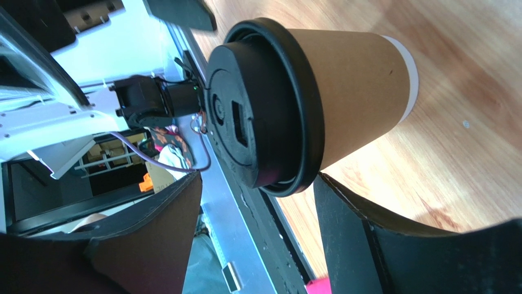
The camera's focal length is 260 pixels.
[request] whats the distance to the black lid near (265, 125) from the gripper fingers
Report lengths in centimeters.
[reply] 5.5
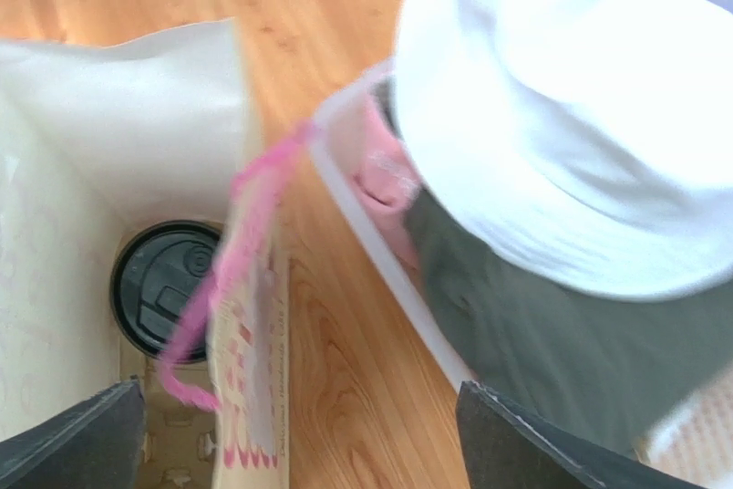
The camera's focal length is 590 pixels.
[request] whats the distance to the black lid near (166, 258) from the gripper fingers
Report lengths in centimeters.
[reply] 23.3
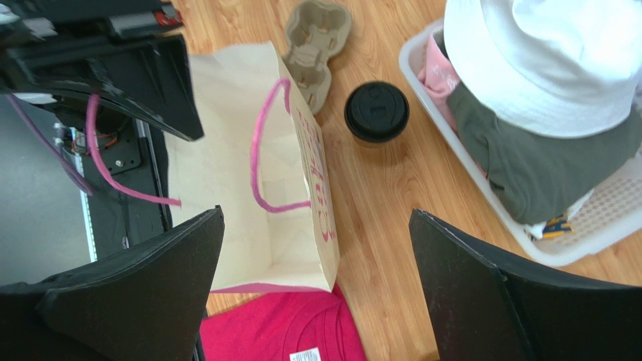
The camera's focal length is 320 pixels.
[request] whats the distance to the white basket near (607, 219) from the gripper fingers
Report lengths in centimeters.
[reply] 44.7
